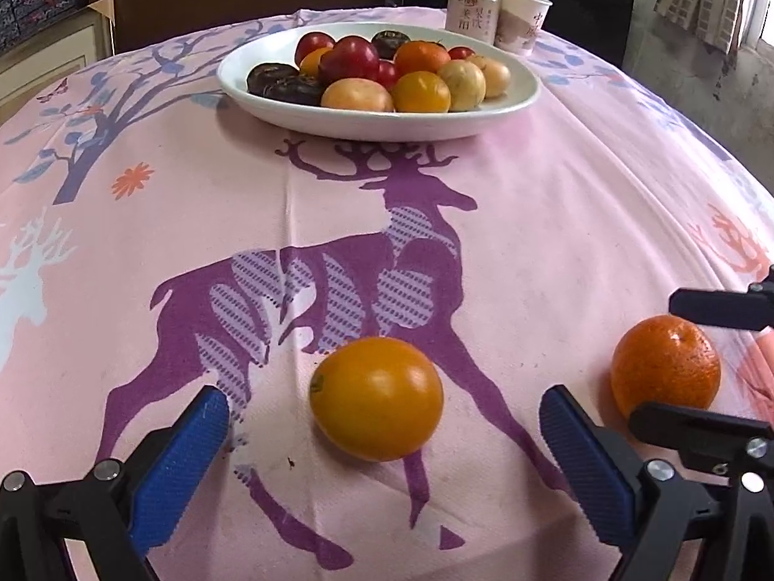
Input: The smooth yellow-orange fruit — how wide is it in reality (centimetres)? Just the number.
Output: 3.8
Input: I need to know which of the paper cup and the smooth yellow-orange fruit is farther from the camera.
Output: paper cup
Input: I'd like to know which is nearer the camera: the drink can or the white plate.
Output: white plate
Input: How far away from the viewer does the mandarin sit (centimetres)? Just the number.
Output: 10.3
